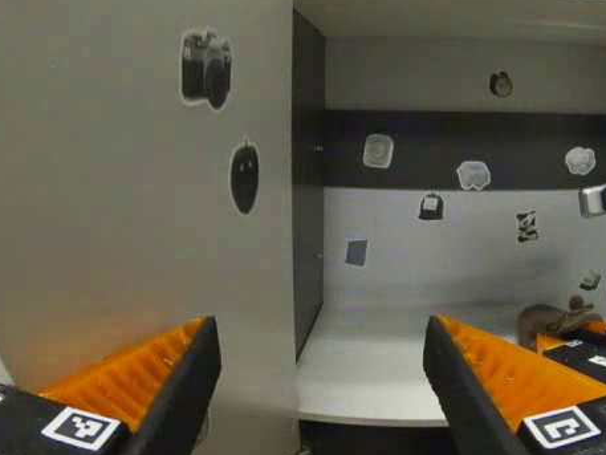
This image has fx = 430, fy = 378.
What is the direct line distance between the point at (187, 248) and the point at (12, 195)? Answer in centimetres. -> Close to 9.5 centimetres.
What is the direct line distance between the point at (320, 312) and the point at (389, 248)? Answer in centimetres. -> Close to 14.7 centimetres.
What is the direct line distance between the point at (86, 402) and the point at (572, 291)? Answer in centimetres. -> Close to 66.3 centimetres.
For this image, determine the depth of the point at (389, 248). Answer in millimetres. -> 610 millimetres.
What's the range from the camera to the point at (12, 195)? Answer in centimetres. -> That's 8.7 centimetres.
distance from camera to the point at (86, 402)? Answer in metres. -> Estimated at 0.098 metres.
